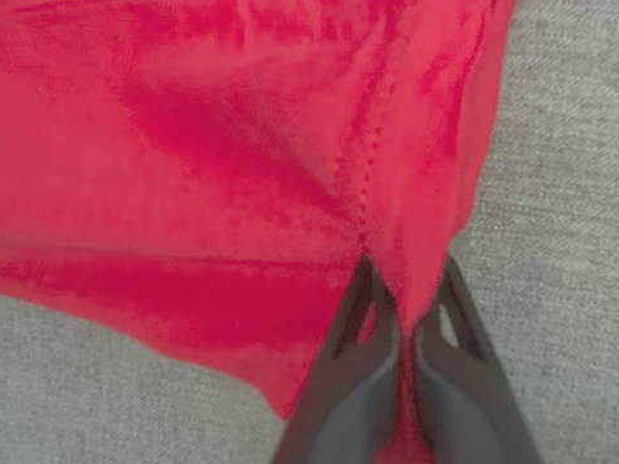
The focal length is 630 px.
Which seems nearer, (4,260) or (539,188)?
(539,188)

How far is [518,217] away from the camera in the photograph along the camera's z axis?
5.01 inches

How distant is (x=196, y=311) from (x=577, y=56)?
9.8 cm

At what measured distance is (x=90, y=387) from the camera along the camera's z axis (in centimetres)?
15.9

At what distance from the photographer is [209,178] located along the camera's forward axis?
0.139m

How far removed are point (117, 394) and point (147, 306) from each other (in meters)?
0.027

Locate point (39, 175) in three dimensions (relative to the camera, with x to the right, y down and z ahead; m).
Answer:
(-0.061, -0.013, 0.148)

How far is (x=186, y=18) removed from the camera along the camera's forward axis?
0.138 metres

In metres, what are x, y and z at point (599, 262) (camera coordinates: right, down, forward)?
(0.059, 0.006, 0.124)

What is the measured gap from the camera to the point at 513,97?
0.412ft

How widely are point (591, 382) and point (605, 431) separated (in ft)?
0.035

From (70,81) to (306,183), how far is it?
60 millimetres

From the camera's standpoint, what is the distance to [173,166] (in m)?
0.141

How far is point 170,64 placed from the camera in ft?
0.455

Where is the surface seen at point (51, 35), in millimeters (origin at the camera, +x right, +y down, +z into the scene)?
(-59, -45, 148)

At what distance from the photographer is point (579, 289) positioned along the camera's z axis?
12.5 cm

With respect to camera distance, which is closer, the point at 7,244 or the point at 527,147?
the point at 527,147

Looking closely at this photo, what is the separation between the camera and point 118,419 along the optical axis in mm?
158

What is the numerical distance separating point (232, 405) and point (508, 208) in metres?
0.077

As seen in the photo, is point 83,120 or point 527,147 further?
point 83,120
